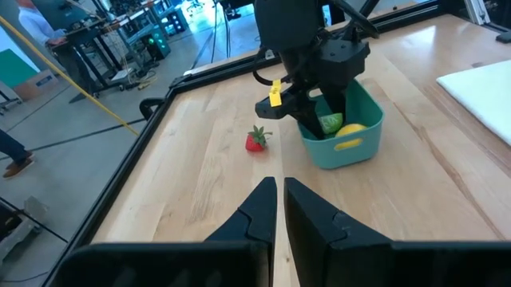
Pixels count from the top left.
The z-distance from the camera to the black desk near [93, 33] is 348 centimetres.
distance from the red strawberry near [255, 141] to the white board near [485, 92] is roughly 33 centimetres
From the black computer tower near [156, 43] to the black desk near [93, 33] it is 103 centimetres.
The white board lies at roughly 35 centimetres from the camera.
